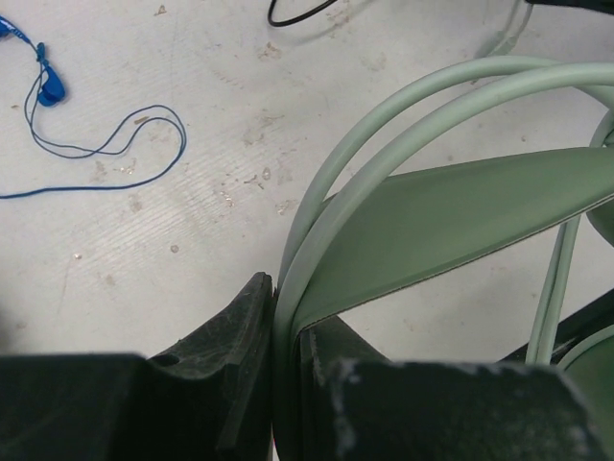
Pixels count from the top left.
The camera is separated from the headband at (473, 211) by 11.3 centimeters.
The spot at (23, 205) is at a depth of 32.9 centimeters.
Looking through the camera, the spot at (490, 181) is about 12.0 centimeters away.
The camera's distance to the spot at (185, 215) comes out to 35.0 centimeters.
Of the spot at (429, 315) and the spot at (408, 196), the more remote from the camera is the spot at (429, 315).
